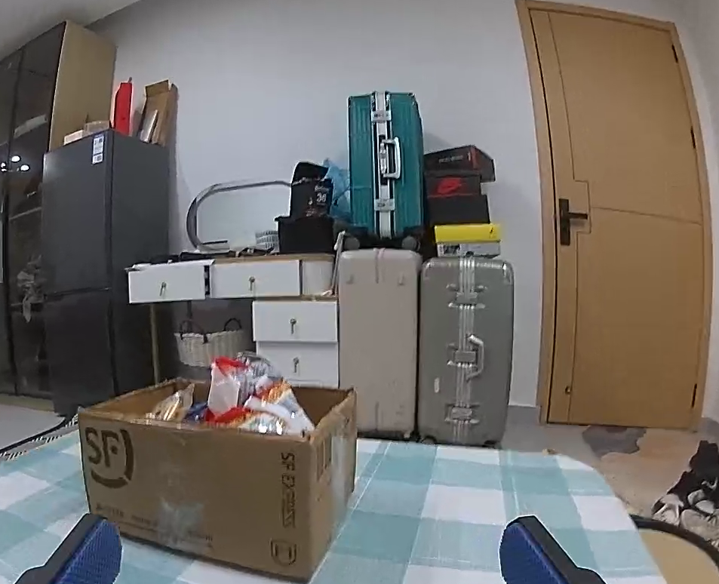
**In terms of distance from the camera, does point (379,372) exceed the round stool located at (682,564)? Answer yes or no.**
Yes.

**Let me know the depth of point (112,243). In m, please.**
1.999

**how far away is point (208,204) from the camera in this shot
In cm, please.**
237.4

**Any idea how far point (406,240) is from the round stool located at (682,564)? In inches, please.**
58.8

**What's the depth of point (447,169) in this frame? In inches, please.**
75.2

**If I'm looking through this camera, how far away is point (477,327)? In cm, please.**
167.4

